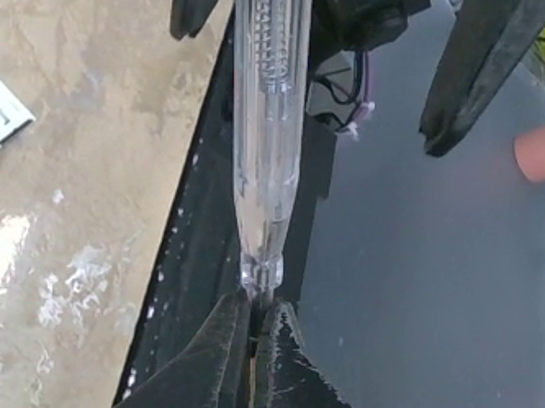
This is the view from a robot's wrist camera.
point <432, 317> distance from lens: 57.6 centimeters
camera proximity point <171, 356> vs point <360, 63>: point <171, 356>
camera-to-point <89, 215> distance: 38.2 centimeters
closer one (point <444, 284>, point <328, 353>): point <328, 353>
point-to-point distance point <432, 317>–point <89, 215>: 33.4 centimeters
